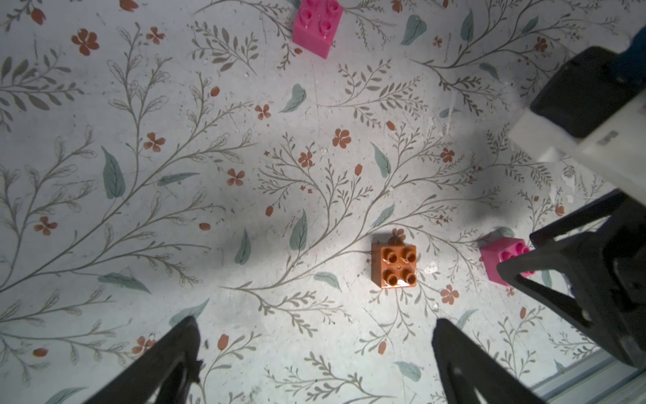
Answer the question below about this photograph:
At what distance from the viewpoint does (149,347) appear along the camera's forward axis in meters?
0.166

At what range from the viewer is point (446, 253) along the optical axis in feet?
0.700

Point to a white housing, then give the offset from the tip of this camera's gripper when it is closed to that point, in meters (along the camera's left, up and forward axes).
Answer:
(559, 143), offset (-0.130, 0.081, 0.030)

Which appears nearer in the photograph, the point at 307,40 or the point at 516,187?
the point at 307,40

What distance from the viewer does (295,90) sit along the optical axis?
0.190m

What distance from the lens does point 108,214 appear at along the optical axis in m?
0.162

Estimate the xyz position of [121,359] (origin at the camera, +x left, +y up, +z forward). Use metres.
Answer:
(0.144, -0.105, 0.162)

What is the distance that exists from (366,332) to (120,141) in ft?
0.784

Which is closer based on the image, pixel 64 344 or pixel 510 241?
pixel 64 344

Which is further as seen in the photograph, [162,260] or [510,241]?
[510,241]

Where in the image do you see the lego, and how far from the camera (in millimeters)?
(394, 266), 182 millimeters

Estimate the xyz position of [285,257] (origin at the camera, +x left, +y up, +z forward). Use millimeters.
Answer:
(30, -42, 185)

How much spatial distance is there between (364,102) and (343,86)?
0.076 ft

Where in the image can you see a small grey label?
[606,138]

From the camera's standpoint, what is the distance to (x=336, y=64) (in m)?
0.197

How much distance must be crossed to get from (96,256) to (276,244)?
0.412 feet

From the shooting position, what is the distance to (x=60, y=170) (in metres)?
0.157

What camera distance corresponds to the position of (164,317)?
0.168 m

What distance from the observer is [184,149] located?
0.173 m

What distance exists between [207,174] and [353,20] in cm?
17.7
